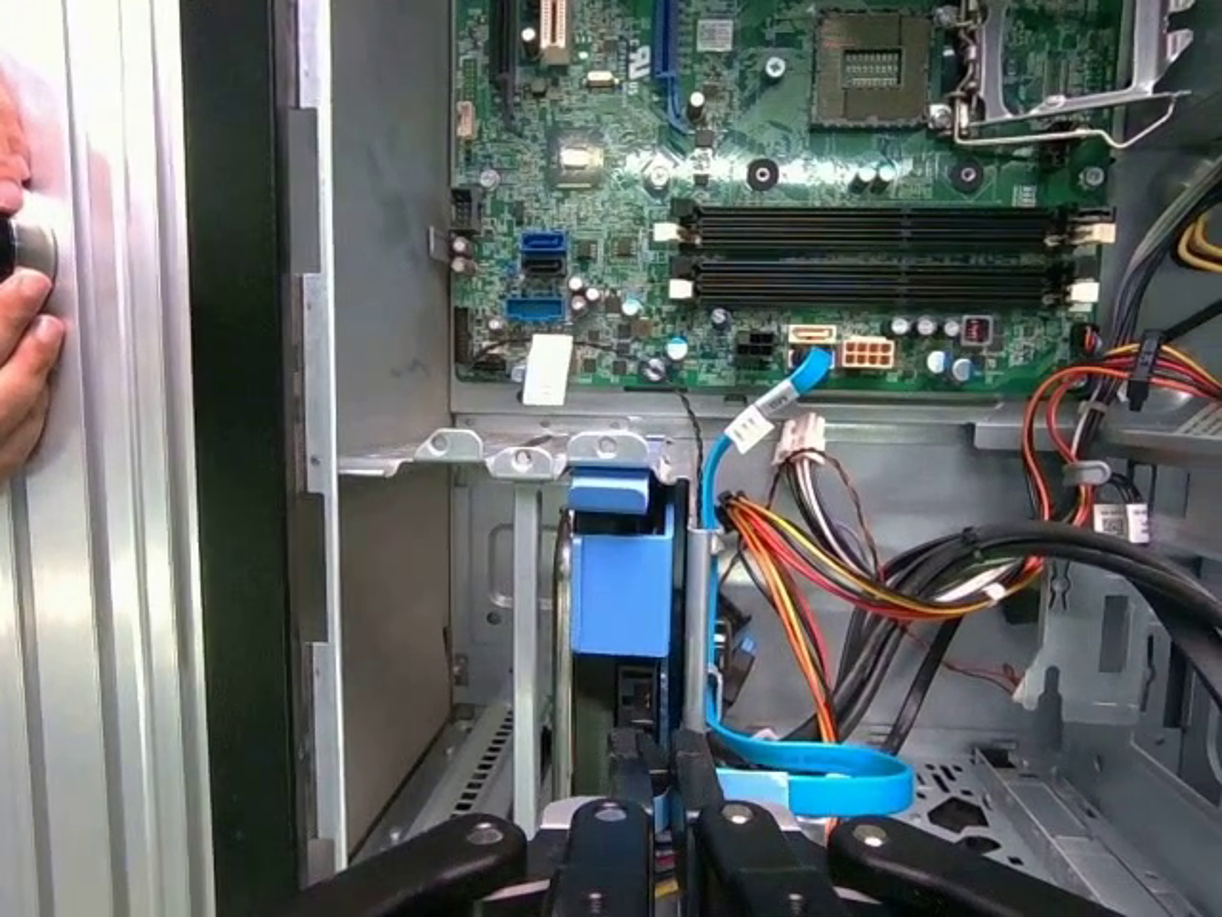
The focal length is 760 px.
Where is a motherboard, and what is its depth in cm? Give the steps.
Position in the image: (711, 190)
Edges: (451, 196), (1106, 196)
Apparent size = 1106 - 451 = 655 px
Physical size ≈ 24.6 cm
Distance from the camera = focal length × physical size / apparent size = 760 × 24.6 / 655 = 28.5 cm
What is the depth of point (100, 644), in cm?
35.2
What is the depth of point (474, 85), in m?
0.293
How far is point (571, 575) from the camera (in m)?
0.162
